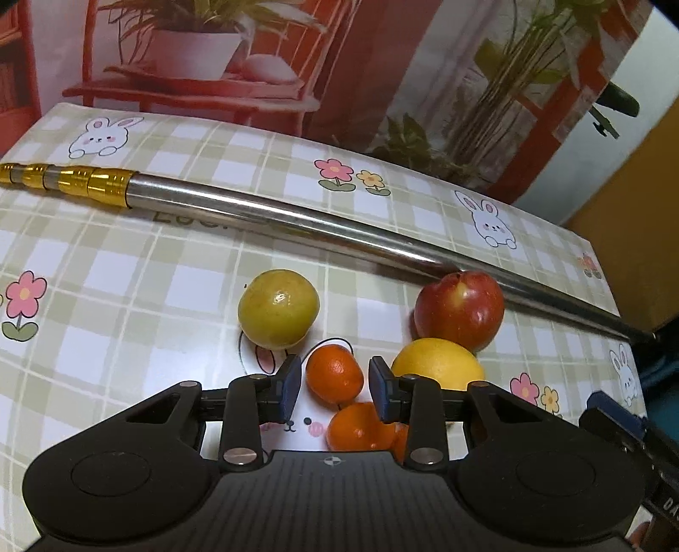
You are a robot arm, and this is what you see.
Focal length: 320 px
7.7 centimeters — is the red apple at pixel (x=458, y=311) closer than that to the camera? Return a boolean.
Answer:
false
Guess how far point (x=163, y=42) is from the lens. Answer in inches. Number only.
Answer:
11.8
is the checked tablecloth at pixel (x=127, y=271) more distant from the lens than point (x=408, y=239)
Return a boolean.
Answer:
false
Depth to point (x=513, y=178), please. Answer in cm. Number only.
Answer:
55.5
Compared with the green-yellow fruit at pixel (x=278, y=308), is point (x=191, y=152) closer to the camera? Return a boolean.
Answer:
false
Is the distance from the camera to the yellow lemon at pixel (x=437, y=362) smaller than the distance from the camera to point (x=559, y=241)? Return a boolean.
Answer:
true
